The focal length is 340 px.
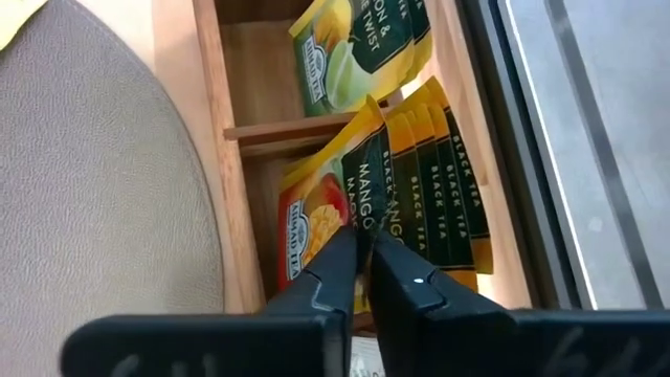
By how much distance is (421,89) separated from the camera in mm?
115

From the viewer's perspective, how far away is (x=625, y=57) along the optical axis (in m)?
1.39

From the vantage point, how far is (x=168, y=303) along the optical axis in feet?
0.51

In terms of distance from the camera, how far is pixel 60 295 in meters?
0.15

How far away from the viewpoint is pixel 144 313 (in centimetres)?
15.3

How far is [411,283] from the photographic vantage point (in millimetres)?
69

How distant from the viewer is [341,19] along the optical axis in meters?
0.14

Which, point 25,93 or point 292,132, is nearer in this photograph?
point 292,132

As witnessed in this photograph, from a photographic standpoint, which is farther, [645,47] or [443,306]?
[645,47]

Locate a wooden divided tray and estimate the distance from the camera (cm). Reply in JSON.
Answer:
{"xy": [236, 209], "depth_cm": 12.2}

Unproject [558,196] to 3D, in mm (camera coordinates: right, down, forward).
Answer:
(124, 5, 185)

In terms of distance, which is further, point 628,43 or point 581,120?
point 628,43

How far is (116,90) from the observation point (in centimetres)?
17.0

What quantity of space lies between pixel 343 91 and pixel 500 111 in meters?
0.11

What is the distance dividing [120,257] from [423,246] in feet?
0.45

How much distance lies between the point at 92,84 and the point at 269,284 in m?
0.13

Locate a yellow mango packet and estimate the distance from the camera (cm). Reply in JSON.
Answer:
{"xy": [369, 189], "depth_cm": 10.8}

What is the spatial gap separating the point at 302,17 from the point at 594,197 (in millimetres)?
1428

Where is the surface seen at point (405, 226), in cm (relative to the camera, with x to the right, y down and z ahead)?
(2.4, 1.3, 11.1)
